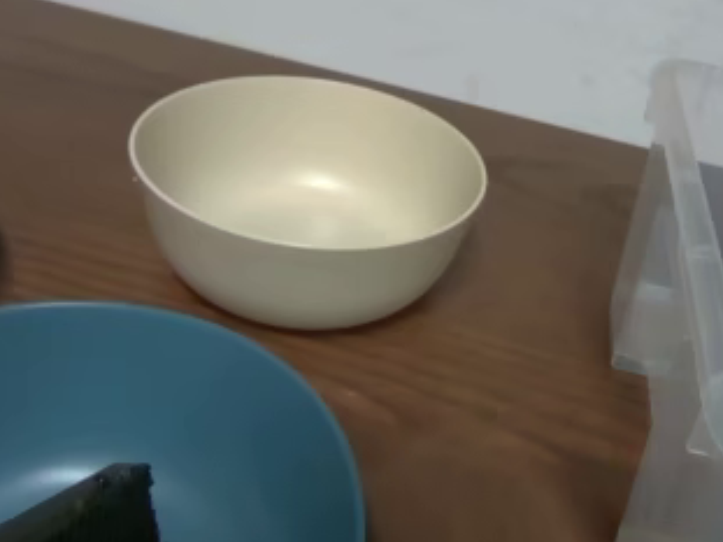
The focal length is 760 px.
1. Is pixel (401, 43) farther from the camera than pixel (84, 380)? True or false?
True.
2. Pixel (645, 17) is how far from the camera?
Approximately 521 mm.
3. which of pixel (101, 157) and pixel (180, 301) does the camera see from farther away
Pixel (101, 157).
